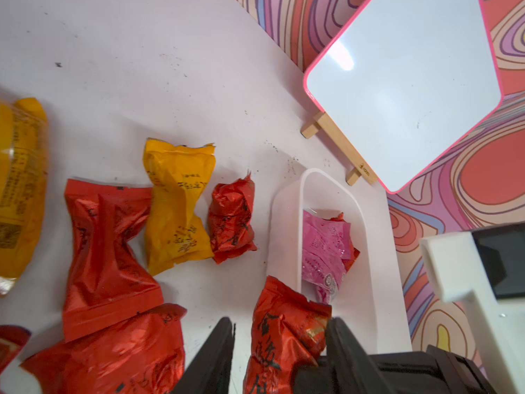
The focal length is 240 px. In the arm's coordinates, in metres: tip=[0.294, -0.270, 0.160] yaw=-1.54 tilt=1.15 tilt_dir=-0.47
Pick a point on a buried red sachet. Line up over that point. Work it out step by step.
Buried red sachet: at (351, 253)
Where the gripper would land: (165, 329)
Offset right in the picture ≈ 0.242 m
Offset up in the picture ≈ 0.089 m
Picture right, in the arm's axes = (cos(yaw), sin(yaw)) = (cos(-1.54), sin(-1.54)) = (0.031, -1.000)
Picture up, in the arm's axes = (-sin(yaw), cos(yaw)) = (1.000, 0.031)
Move = offset right × picture right + offset up × picture up = 0.242 × (0.031, -1.000) + 0.089 × (1.000, 0.031) = (0.097, -0.239) m
Target = tip + move = (0.294, -0.270) + (0.097, -0.239) = (0.391, -0.509) m
Distance to move = √(0.097² + (-0.239)²) = 0.258 m
Lined up before moving (within 0.02 m)? 0.258 ≥ 0.02, so no
